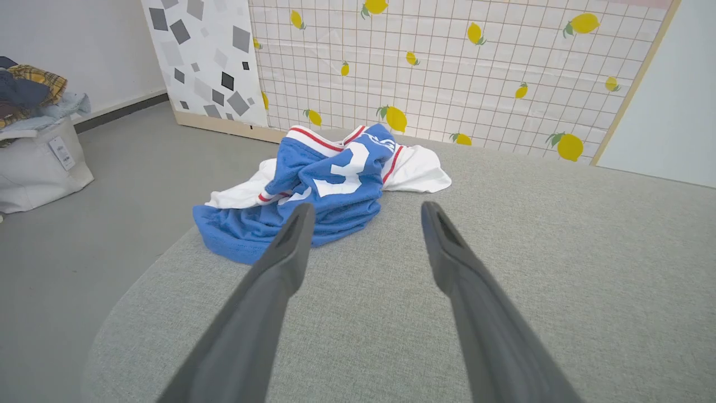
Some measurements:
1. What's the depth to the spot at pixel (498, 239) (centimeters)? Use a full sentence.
The spot at pixel (498, 239) lies at roughly 29.0 cm from the camera.
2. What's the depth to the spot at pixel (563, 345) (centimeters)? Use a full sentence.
The spot at pixel (563, 345) lies at roughly 20.6 cm from the camera.
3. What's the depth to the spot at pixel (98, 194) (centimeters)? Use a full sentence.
The spot at pixel (98, 194) lies at roughly 97.3 cm from the camera.
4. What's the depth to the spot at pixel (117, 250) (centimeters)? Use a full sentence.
The spot at pixel (117, 250) lies at roughly 76.5 cm from the camera.
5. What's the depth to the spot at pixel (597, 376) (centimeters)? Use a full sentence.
The spot at pixel (597, 376) lies at roughly 18.8 cm from the camera.
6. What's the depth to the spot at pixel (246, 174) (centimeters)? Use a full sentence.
The spot at pixel (246, 174) lies at roughly 107.5 cm from the camera.
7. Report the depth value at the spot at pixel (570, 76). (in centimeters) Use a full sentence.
The distance between the lens and the spot at pixel (570, 76) is 78.4 cm.
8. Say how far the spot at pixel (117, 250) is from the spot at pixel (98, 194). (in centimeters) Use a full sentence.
The distance separating the spot at pixel (117, 250) and the spot at pixel (98, 194) is roughly 37.1 cm.
